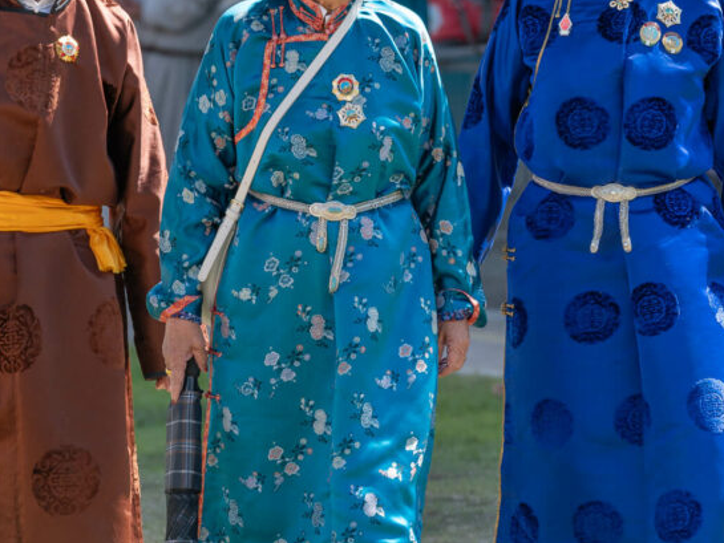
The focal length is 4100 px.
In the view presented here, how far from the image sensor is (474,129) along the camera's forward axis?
8642mm

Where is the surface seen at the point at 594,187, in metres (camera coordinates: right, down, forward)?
(0.47, -0.17, 8.28)

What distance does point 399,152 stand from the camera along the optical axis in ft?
26.1

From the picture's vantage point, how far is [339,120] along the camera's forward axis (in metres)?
7.91

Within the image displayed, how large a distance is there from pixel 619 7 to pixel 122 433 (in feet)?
4.59

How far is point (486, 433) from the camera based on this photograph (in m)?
14.8

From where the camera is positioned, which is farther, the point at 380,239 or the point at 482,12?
the point at 482,12

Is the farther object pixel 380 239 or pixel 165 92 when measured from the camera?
pixel 165 92

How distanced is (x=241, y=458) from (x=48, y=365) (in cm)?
72

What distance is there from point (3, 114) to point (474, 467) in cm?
548

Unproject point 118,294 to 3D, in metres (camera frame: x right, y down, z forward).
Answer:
(-0.52, 0.05, 8.83)

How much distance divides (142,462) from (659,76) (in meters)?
5.97

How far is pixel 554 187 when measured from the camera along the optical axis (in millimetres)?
8387

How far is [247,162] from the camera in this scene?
800cm

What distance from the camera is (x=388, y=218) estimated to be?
8016 mm

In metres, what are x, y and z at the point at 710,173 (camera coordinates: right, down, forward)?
(0.72, -0.20, 8.48)

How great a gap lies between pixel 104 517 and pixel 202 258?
83cm

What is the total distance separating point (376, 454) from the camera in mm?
7878

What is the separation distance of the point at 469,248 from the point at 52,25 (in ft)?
3.49

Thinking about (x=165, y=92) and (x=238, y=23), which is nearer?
(x=238, y=23)

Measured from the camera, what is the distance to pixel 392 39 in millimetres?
8077
